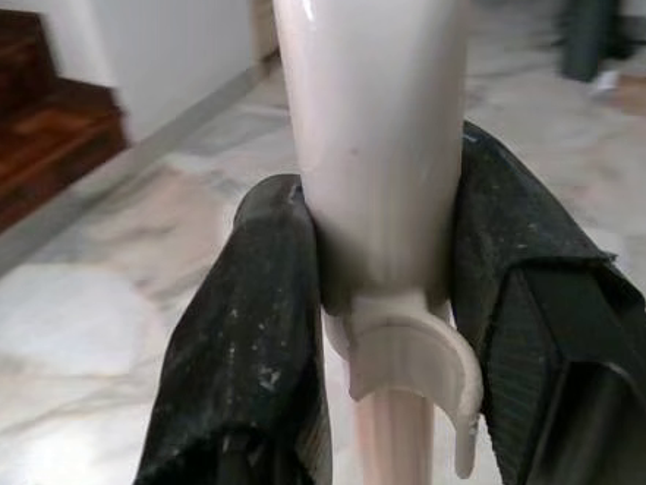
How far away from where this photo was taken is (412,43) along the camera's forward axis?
2.45 inches

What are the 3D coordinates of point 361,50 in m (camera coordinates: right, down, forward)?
(0.004, -0.021, 0.063)

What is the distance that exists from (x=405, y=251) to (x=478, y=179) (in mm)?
14

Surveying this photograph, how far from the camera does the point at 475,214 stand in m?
0.074

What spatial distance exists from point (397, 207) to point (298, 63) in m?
0.021

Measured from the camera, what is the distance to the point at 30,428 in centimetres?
97.1

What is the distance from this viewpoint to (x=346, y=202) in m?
0.074

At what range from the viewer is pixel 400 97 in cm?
6.5

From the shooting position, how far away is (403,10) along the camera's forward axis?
6.1cm

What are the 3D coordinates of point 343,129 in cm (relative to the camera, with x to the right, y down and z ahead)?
(0.2, -1.3, 6.8)

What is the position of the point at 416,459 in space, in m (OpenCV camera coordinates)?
(0.018, 0.041, 0.116)

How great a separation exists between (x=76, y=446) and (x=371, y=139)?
1012mm

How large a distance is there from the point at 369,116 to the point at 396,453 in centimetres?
7.1

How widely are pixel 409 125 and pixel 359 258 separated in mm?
20

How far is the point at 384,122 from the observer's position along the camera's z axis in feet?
0.218

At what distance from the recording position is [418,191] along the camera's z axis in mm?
72

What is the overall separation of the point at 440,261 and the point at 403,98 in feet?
0.079

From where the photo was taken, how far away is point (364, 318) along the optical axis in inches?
3.11
